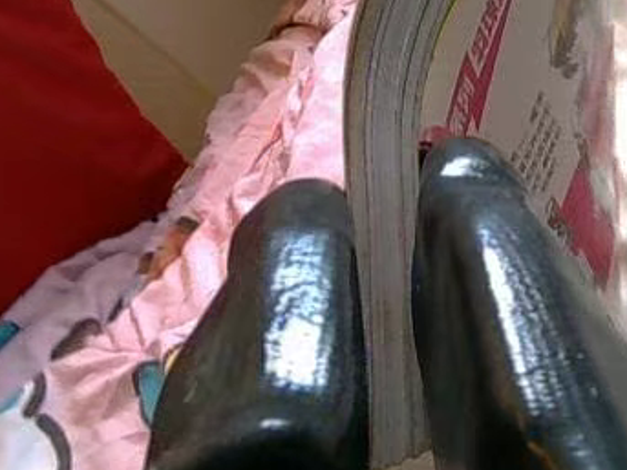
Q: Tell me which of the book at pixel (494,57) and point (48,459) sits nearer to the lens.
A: the book at pixel (494,57)
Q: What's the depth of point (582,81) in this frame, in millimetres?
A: 160 millimetres
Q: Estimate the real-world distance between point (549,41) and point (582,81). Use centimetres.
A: 3.1 centimetres
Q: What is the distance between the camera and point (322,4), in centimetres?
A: 78.9 centimetres
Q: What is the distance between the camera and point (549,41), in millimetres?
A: 134 millimetres
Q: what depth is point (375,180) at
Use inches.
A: 3.3 inches
